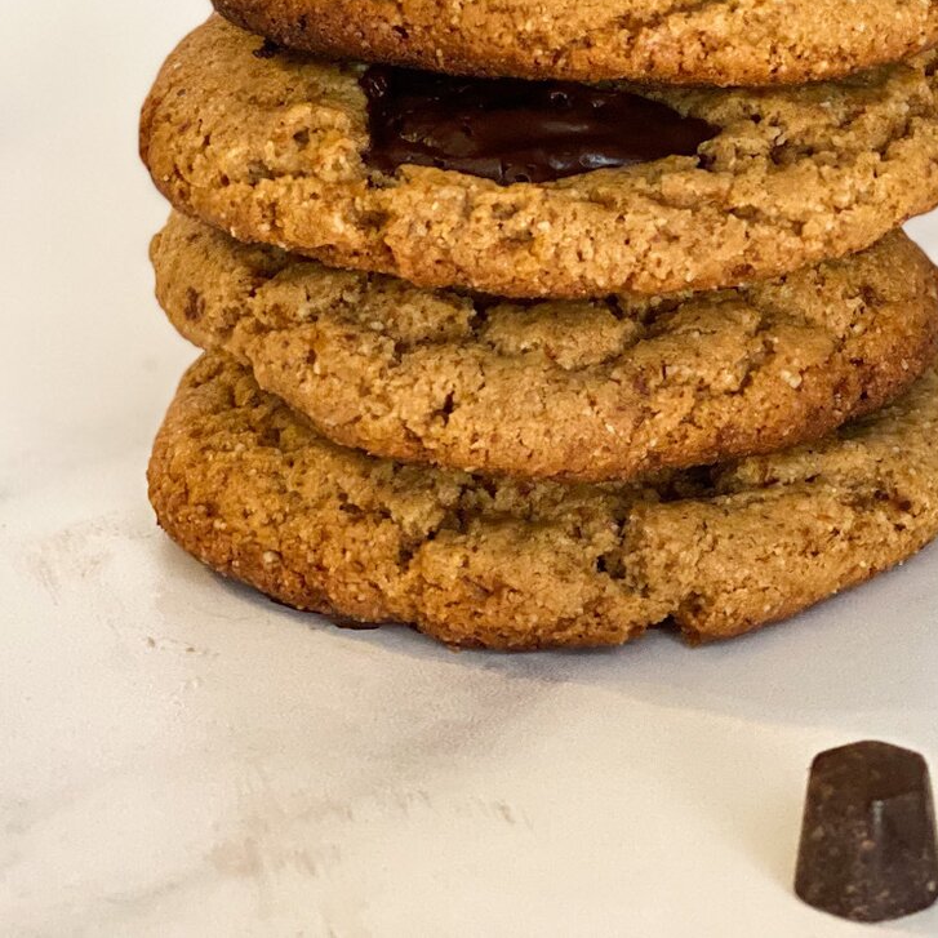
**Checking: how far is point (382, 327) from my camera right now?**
It's roughly 16.4 inches from the lens.

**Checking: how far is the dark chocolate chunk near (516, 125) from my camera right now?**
It's roughly 16.2 inches from the lens.

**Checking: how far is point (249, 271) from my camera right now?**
It's roughly 16.7 inches from the lens.

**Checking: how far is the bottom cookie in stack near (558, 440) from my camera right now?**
It's roughly 16.1 inches from the lens.

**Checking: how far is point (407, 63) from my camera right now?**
It's roughly 16.2 inches from the lens.

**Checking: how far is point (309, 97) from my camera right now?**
It's roughly 16.3 inches from the lens.

